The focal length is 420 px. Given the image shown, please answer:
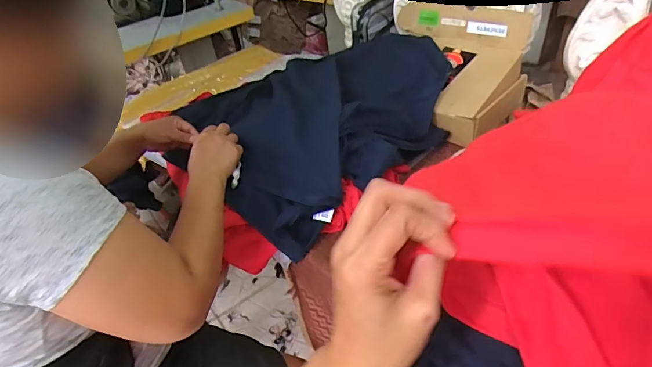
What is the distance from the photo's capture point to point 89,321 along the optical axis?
0.431m

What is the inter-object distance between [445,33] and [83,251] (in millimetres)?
811

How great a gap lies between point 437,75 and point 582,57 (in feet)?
0.858

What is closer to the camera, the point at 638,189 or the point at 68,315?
the point at 638,189

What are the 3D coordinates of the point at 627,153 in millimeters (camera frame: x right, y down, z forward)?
(269, -27, 371)

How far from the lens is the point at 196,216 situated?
1.877 ft

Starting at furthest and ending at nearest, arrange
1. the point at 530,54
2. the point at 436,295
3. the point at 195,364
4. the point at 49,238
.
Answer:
the point at 530,54, the point at 195,364, the point at 49,238, the point at 436,295

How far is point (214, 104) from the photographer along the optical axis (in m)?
0.904

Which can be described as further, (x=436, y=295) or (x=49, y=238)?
(x=49, y=238)

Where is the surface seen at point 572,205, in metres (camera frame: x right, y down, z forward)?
(0.212, 0.019, 0.357)

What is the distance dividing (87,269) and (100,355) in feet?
0.551

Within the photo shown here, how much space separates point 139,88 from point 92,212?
1688 mm

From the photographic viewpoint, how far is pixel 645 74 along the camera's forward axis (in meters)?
0.657

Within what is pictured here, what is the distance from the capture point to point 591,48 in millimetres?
751

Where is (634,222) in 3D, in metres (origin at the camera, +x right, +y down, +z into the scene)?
(0.243, 0.030, 0.328)

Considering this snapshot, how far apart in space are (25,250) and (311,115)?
461 mm

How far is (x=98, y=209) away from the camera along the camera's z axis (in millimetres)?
430

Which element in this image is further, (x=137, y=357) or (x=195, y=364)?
(x=195, y=364)

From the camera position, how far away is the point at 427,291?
257 mm

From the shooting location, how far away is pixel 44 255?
39.2cm

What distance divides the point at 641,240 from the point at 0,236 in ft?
1.791

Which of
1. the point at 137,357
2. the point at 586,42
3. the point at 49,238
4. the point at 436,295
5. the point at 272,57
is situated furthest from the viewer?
the point at 272,57

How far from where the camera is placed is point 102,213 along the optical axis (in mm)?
433
